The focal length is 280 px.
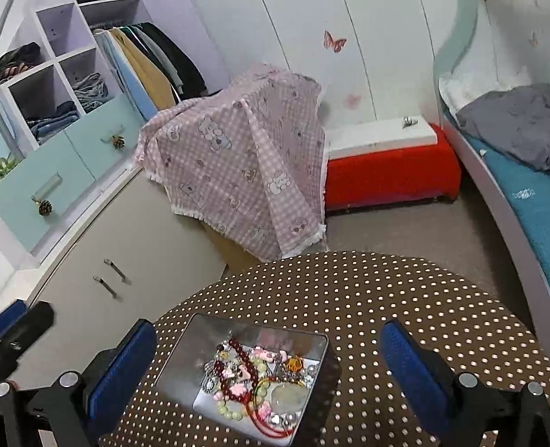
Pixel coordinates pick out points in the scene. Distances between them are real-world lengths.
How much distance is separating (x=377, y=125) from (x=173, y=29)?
1239 mm

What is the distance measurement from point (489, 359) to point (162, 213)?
108.5 centimetres

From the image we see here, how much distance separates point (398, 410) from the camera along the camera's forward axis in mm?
180

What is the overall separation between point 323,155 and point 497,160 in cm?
80.2

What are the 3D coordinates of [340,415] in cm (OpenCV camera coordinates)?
(5.9, 16.5, 19.6)

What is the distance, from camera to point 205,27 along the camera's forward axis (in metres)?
1.21

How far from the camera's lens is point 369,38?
1139 mm

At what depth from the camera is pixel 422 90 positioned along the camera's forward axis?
4.062 ft

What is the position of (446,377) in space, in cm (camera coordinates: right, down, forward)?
(5.3, 4.6, 6.4)

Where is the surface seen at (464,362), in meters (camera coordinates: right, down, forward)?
(0.174, 0.121, 0.186)

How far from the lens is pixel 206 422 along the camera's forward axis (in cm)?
22.6

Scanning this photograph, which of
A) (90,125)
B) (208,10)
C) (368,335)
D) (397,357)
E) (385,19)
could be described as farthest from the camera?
(208,10)

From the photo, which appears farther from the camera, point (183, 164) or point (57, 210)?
point (183, 164)

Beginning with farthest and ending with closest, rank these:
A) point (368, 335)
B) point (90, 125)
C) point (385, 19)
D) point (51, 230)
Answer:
point (385, 19)
point (90, 125)
point (51, 230)
point (368, 335)

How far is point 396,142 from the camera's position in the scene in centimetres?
119.4

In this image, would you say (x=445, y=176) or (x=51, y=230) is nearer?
(x=51, y=230)

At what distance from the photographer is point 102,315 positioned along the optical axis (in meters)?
0.71

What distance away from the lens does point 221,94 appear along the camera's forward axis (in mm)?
1117

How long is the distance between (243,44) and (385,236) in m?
1.25

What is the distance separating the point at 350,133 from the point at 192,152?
84.6cm

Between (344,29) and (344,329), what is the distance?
4.717 ft

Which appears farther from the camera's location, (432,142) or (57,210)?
(432,142)

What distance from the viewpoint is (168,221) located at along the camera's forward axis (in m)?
1.06
